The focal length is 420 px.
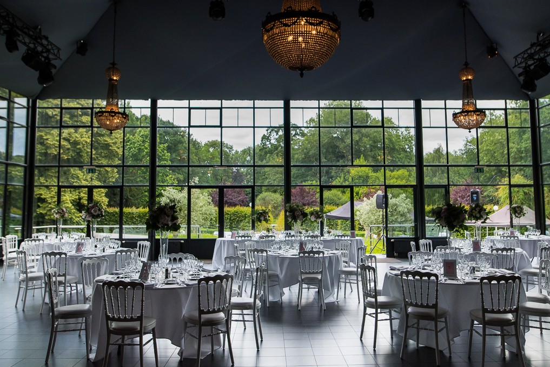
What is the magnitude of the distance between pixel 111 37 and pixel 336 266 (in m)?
8.79

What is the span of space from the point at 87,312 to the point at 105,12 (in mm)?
9123

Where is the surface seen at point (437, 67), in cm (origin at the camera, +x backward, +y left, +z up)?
(-1223, -481, 344)

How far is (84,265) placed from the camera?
236 inches

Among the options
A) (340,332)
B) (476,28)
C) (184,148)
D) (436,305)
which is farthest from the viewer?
(184,148)

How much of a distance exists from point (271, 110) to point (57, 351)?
9.77 meters

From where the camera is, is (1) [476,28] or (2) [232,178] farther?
(2) [232,178]

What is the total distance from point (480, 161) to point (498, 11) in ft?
16.3

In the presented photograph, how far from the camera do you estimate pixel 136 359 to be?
5047 mm

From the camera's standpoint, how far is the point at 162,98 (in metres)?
13.4

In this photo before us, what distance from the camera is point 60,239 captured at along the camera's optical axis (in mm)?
10590

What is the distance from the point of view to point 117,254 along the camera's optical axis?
7.87 meters

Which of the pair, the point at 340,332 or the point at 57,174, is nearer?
the point at 340,332

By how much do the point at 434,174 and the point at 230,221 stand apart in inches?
267

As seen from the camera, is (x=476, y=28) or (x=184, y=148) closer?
(x=476, y=28)

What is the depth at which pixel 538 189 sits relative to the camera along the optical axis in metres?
13.5

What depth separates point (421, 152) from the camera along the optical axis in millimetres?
13382

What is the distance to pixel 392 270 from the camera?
597cm

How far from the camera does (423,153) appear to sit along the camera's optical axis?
13466mm

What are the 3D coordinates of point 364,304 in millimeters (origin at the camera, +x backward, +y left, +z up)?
(-5600, -1193, -1599)

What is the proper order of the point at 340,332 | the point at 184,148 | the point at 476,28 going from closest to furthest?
the point at 340,332, the point at 476,28, the point at 184,148

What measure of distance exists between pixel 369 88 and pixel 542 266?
7867mm

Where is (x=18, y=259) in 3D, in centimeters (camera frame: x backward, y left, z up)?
(-848, 502, -148)
